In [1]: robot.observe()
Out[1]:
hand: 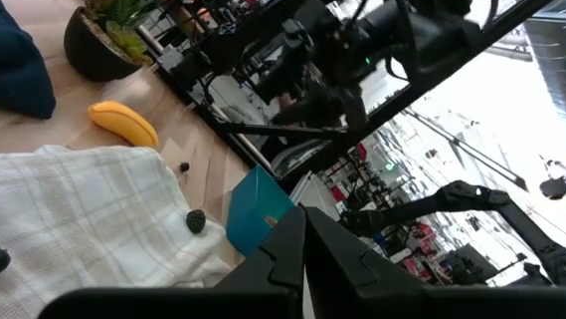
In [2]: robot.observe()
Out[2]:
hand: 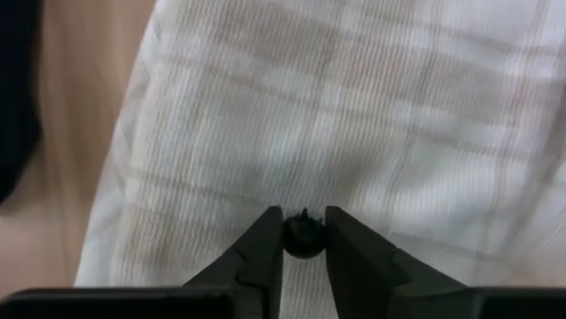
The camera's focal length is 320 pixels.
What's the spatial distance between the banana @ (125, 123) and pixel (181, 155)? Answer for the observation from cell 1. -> About 0.151 metres.
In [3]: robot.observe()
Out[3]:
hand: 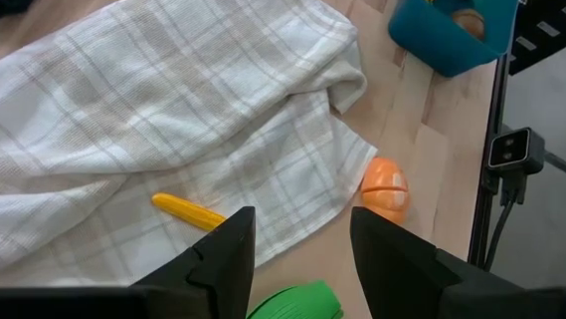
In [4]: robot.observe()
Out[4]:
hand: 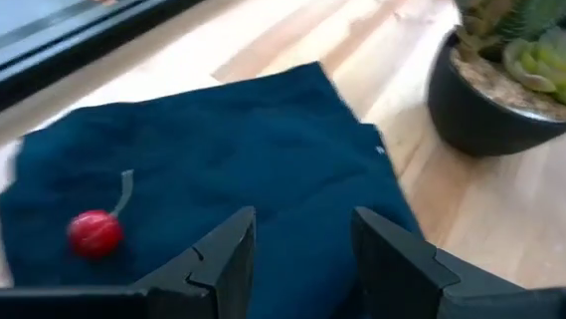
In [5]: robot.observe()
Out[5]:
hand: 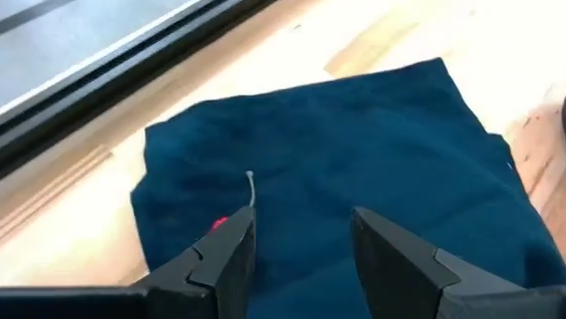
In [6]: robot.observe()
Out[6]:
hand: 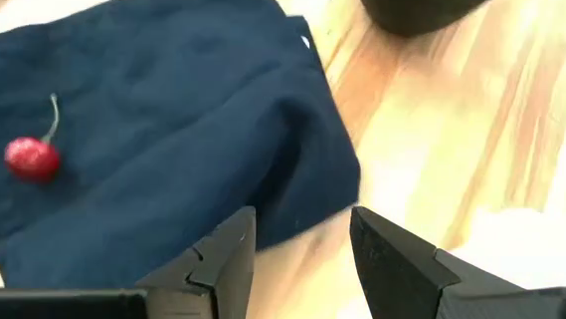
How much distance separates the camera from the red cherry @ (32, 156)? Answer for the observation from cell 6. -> I'd estimate 0.168 metres.
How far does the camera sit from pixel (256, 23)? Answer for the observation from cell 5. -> The depth is 0.250 metres.
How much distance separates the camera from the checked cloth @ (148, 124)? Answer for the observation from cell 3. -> Estimated at 0.255 metres.
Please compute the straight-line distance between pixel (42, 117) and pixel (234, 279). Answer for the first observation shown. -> It comes to 0.353 metres.
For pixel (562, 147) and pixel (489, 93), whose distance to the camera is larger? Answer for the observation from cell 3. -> Farther: pixel (562, 147)
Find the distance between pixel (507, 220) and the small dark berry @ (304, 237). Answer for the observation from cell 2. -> 0.076 metres
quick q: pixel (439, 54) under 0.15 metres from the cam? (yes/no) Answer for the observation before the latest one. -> No
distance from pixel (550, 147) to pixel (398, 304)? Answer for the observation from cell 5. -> I'd say 0.225 metres.
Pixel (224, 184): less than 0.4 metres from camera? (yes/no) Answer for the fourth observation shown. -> Yes
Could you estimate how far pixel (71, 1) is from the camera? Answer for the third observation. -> Roughly 0.289 metres.
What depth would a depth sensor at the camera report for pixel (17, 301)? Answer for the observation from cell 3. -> Looks like 0.034 metres.
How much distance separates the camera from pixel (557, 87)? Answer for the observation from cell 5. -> Estimated at 0.253 metres.
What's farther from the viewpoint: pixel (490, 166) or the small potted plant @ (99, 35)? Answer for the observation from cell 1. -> The more distant is pixel (490, 166).
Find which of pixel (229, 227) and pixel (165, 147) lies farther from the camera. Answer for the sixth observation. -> Probably pixel (165, 147).
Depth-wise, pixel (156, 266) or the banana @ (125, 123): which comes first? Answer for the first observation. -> It looks like pixel (156, 266) is nearer.
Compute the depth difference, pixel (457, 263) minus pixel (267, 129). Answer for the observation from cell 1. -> That's about 2.639 metres.
